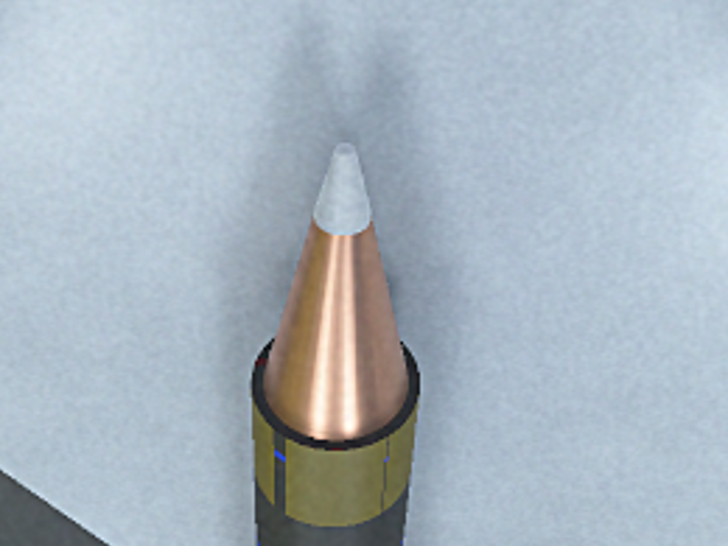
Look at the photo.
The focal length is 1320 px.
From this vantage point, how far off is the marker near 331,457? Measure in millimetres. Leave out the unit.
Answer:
142
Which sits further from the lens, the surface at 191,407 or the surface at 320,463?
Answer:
surface at 191,407
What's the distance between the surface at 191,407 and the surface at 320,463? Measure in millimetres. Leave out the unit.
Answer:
30
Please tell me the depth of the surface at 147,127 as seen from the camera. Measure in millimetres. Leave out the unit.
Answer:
134
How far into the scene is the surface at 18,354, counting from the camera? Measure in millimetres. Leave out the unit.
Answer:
162
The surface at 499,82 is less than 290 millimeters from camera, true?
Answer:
yes
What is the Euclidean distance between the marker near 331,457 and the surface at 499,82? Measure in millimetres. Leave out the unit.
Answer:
44
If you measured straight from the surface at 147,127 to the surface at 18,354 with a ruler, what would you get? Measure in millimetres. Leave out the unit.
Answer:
42
